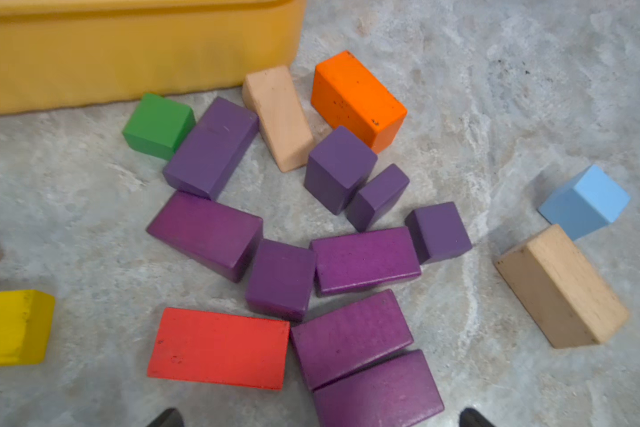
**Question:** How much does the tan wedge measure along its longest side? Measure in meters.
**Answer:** 0.07 m

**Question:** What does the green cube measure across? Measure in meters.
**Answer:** 0.03 m

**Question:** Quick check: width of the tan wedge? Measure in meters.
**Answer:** 0.03 m

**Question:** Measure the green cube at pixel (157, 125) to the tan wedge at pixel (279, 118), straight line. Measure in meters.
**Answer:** 0.08 m

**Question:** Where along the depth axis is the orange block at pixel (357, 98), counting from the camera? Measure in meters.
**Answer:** 0.20 m

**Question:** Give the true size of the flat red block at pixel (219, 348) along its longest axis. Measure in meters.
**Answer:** 0.06 m

